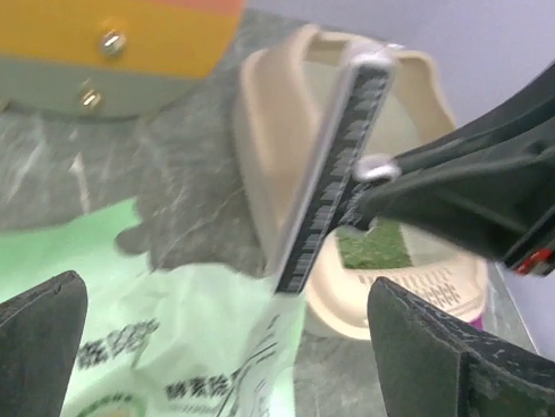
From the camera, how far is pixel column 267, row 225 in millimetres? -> It's about 504 mm away.
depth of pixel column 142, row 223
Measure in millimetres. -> That's 492 mm.
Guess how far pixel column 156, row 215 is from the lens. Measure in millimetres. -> It's 504 mm away.
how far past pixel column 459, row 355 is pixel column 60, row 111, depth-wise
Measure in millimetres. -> 378 mm farther.
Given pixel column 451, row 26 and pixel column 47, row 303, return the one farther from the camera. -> Pixel column 451, row 26 is the more distant one.
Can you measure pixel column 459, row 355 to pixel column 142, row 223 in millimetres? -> Around 439 mm, point to point.
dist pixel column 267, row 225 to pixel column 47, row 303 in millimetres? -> 391 mm or so.
